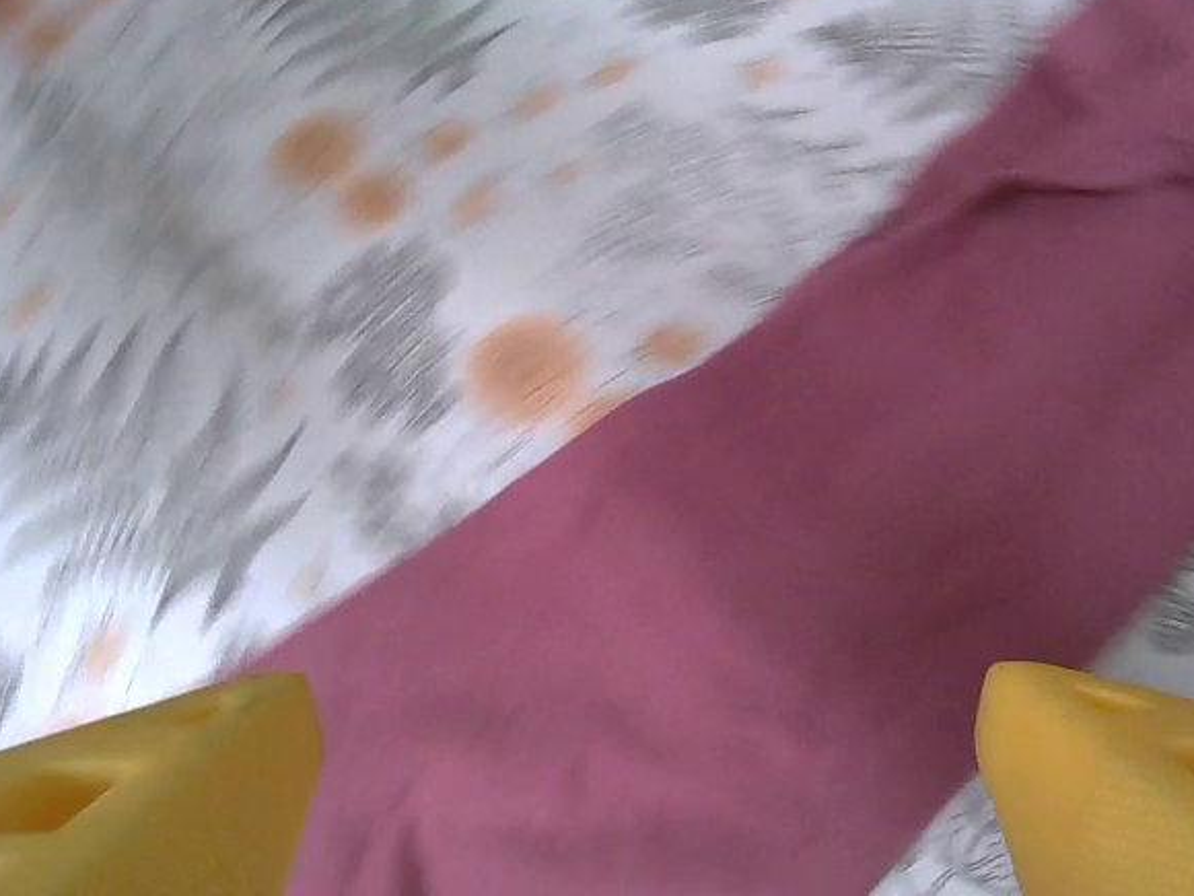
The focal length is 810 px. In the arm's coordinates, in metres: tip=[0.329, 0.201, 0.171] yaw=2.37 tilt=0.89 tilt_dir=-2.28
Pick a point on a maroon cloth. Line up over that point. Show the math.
Maroon cloth: pixel (682, 670)
Spot straight below the gripper: (692, 756)
Gap right in the picture ≈ -0.002 m
Gap up in the picture ≈ 0.023 m
Picture right, in the arm's axes = (cos(yaw), sin(yaw)) = (cos(2.37), sin(2.37)) = (-0.717, 0.697)
Picture up, in the arm's axes = (-sin(yaw), cos(yaw)) = (-0.697, -0.717)
Move = gap right × picture right + gap up × picture up = -0.002 × (-0.717, 0.697) + 0.023 × (-0.697, -0.717) = (-0.015, -0.018) m
Target = tip + move = (0.329, 0.201) + (-0.015, -0.018) = (0.314, 0.183) m
Length of the move = √((-0.015)² + (-0.018)²) = 0.023 m
Lined up before moving (within 0.02 m)? 0.023 ≥ 0.02, so no
